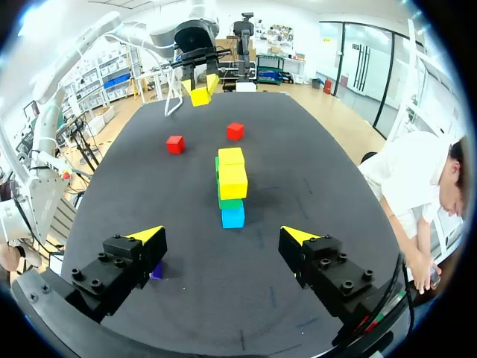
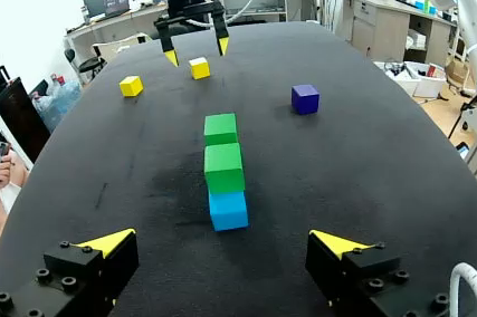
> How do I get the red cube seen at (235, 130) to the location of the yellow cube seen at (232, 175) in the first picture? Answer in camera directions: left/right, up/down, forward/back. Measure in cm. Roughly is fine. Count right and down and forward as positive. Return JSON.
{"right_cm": -1, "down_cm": 10, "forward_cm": -18}
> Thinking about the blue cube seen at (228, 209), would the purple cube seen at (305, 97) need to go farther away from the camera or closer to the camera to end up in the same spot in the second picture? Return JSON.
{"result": "closer"}
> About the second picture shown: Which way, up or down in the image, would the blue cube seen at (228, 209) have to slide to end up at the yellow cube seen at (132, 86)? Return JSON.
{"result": "up"}
